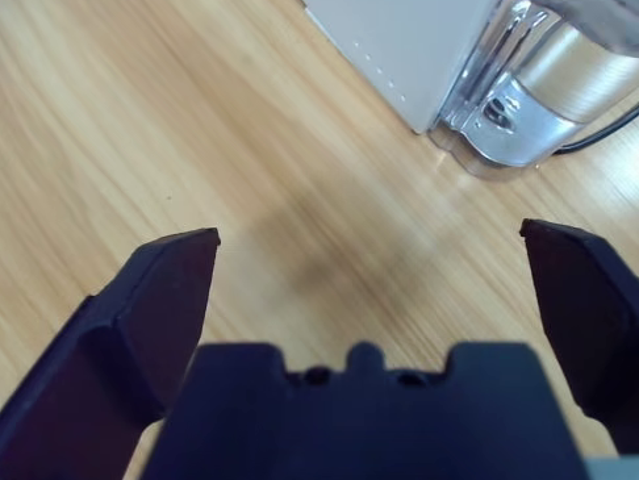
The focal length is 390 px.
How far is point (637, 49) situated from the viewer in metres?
0.134

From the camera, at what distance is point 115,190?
0.255m

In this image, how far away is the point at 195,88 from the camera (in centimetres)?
27.3

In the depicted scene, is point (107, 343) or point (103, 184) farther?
point (103, 184)

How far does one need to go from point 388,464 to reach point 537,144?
0.722 ft

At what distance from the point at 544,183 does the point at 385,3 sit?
0.521 ft

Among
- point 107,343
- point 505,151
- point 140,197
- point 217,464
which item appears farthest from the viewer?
point 140,197

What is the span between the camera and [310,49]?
28.3 centimetres

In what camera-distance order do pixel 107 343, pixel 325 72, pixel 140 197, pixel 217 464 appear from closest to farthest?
pixel 217 464 < pixel 107 343 < pixel 140 197 < pixel 325 72

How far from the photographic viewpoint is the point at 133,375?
0.080 meters

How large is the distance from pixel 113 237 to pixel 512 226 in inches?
9.92

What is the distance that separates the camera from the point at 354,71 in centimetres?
27.9

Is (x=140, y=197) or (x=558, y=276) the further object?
(x=140, y=197)

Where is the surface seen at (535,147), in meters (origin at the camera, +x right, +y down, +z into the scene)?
(0.126, -0.054, 0.217)

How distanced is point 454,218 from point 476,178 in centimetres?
3.5

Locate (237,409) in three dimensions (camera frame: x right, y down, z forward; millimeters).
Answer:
(-10, 22, 51)

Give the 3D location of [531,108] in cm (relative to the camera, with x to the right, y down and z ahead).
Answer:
(10.6, -6.6, 18.7)

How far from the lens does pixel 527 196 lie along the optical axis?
0.258 meters

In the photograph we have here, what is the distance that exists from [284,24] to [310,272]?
0.181 m

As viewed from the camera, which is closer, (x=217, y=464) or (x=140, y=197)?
(x=217, y=464)

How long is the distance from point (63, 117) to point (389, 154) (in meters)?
0.209

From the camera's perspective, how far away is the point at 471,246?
0.817 feet

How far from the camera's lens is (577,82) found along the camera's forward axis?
15.9 cm
